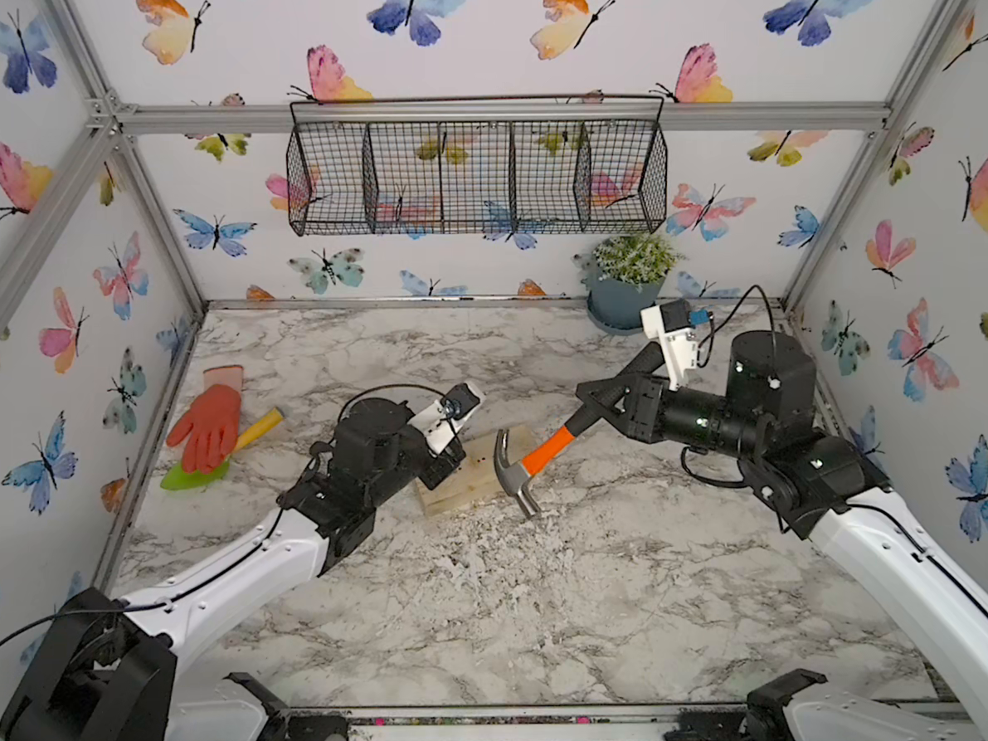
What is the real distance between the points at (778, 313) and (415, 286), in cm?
72.7
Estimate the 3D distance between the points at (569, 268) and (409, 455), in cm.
65.3
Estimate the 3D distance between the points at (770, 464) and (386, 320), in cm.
80.9
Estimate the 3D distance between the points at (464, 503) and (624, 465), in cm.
26.5
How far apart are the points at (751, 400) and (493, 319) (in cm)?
69.9
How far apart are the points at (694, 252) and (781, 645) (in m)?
0.666
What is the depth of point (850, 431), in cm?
109.9
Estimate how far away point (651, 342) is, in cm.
65.6
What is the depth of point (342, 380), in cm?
112.4
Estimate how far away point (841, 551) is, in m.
0.500
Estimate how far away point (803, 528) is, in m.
0.528
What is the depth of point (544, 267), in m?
1.226
